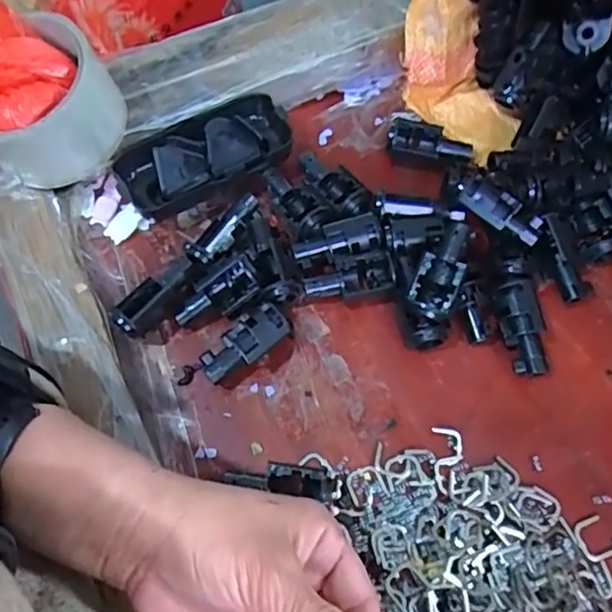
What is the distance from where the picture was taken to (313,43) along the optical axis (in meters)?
0.390

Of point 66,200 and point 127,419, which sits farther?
point 66,200

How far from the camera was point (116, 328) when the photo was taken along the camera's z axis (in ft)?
1.068

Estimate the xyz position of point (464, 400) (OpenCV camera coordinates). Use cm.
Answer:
(8.6, 5.2, 31.4)

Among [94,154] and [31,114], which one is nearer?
[31,114]

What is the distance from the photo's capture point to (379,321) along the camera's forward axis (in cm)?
33.6

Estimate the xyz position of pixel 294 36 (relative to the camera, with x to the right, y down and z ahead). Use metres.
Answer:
(-0.008, -0.182, 0.389)

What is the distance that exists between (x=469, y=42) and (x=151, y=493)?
351mm

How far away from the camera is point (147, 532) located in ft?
0.704

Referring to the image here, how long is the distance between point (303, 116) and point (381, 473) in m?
0.252

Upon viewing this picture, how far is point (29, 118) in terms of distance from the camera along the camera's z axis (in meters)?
0.313

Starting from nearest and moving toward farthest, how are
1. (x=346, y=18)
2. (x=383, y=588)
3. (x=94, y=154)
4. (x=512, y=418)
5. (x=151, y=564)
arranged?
(x=151, y=564), (x=383, y=588), (x=512, y=418), (x=94, y=154), (x=346, y=18)

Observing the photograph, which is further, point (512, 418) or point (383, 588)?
point (512, 418)

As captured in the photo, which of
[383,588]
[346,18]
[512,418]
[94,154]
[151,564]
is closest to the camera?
[151,564]

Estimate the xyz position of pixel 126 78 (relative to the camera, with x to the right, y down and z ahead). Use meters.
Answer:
(-0.116, -0.146, 0.371)

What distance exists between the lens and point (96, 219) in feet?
1.184

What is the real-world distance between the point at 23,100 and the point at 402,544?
1.014 feet

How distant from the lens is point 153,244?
0.359 m

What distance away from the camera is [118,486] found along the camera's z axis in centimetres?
22.2

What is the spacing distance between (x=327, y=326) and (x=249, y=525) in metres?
0.140

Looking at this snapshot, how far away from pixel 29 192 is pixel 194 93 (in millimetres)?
120

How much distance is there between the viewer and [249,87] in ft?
1.214

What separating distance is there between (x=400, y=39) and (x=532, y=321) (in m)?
0.210
